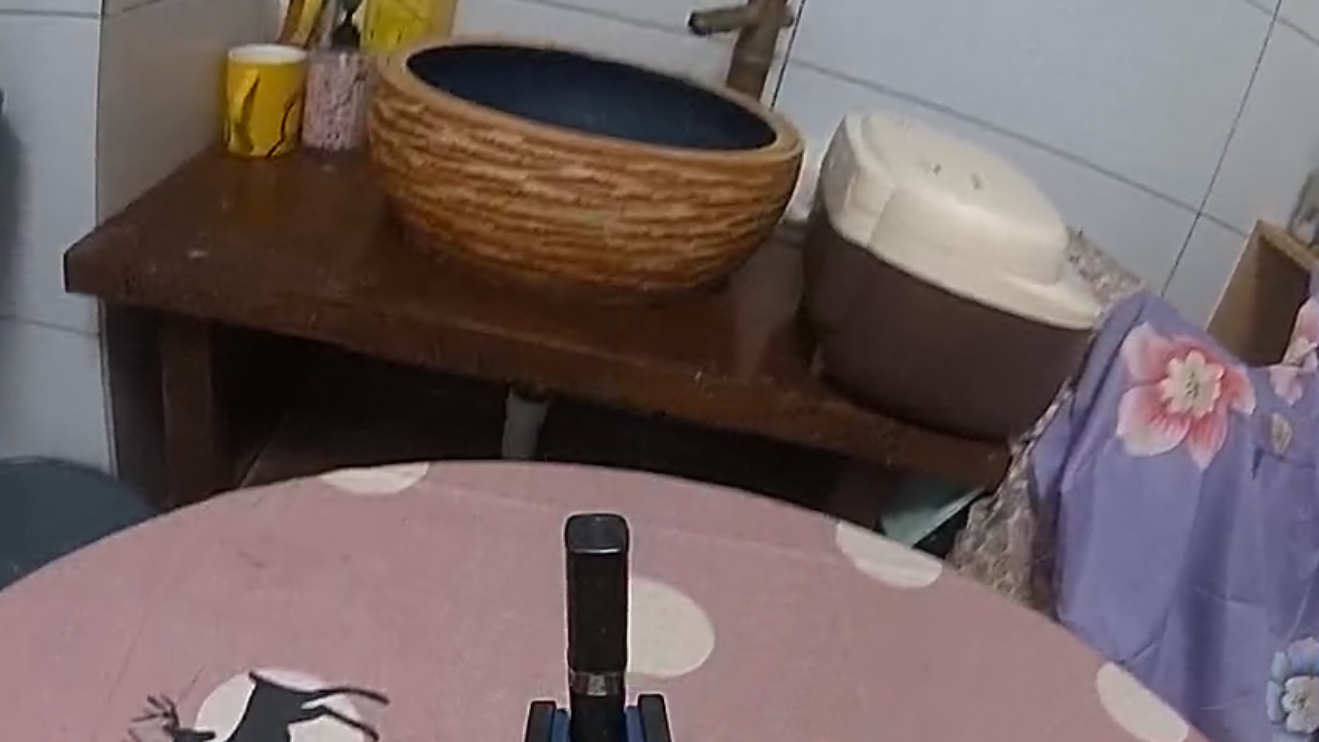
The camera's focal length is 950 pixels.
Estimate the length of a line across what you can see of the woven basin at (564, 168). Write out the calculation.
True size ≈ 34.2 cm
Edges: (372, 120), (776, 221)
Size in pixels = √((776 − 372)² + (221 − 120)²) = 416 px
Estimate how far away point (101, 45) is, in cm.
64.5
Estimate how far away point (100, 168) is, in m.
0.710
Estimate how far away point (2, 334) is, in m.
0.800
